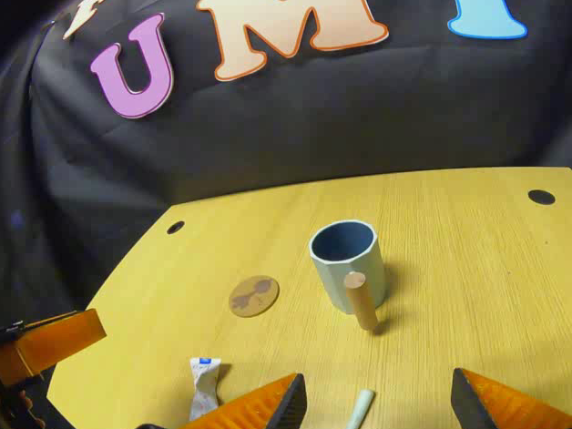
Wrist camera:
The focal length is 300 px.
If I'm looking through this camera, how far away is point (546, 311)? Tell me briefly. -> Maybe 20.8 cm.
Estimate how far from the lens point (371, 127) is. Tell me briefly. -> Roughly 57.3 cm.
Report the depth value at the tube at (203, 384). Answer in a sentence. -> I'd say 29.2 cm.
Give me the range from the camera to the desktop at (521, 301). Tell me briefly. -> About 23.7 cm.
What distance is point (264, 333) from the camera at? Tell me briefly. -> 35.9 cm from the camera.
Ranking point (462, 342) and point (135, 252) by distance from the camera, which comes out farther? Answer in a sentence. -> It's point (135, 252).
